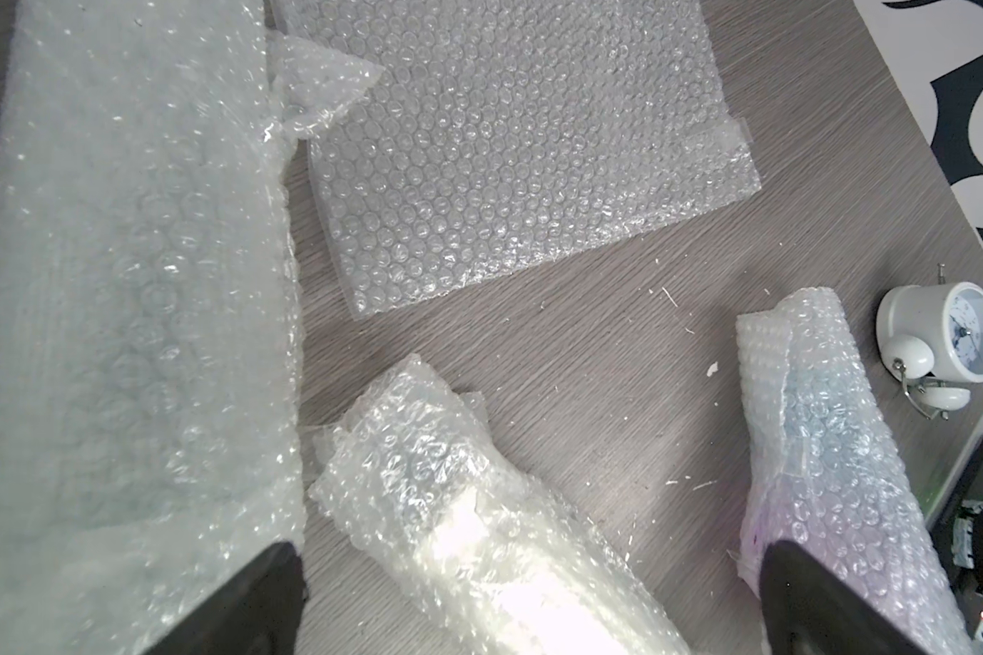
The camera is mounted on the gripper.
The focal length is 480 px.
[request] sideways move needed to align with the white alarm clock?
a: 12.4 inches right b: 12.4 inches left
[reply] a
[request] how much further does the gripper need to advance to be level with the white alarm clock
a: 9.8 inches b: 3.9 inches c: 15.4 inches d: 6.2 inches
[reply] a
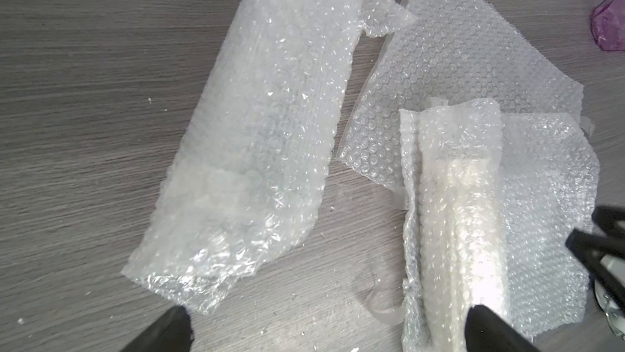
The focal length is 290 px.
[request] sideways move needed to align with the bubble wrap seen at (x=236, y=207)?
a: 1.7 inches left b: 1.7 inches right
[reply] a
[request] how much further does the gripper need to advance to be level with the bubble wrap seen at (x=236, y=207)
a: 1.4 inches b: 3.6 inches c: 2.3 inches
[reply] c
